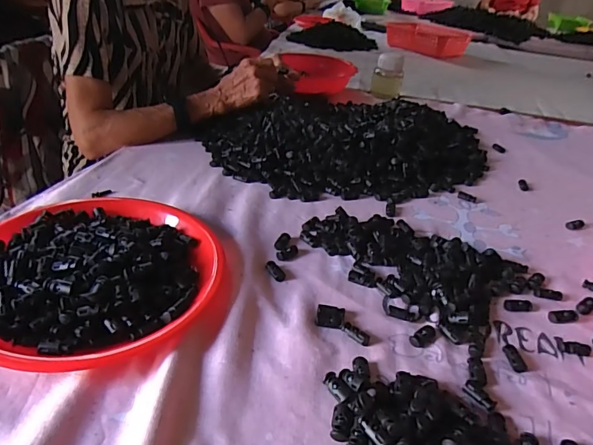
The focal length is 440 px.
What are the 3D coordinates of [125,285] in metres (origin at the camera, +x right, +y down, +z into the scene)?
(-0.158, 0.058, 0.395)

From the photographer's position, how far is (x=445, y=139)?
0.79 metres

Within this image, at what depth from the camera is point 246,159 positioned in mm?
671

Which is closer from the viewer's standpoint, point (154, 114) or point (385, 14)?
point (154, 114)

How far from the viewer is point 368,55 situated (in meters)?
1.44

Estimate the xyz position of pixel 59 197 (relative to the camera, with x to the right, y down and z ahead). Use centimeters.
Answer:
(-31.4, -3.3, 56.2)

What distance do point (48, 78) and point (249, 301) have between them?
0.78 metres

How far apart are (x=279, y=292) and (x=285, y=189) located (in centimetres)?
21.8

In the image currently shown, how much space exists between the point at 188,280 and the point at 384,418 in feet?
0.74

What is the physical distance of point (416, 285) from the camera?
49.0 cm

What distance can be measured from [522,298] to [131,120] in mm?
608

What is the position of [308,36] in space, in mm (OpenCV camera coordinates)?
(39, -612, 1450)

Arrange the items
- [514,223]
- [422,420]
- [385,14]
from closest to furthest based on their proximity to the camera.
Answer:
[422,420]
[514,223]
[385,14]

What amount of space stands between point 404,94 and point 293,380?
0.90 metres

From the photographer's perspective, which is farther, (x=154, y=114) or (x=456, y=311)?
(x=154, y=114)

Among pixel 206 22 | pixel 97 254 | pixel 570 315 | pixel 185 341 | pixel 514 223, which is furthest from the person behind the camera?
pixel 206 22

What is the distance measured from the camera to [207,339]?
0.39m

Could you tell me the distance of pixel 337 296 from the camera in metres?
0.47

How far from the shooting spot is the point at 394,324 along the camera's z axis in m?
0.44

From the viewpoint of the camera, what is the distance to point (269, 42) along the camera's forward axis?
1.47 m

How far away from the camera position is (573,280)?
54.4cm

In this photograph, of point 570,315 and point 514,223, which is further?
point 514,223

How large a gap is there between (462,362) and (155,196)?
1.383 ft
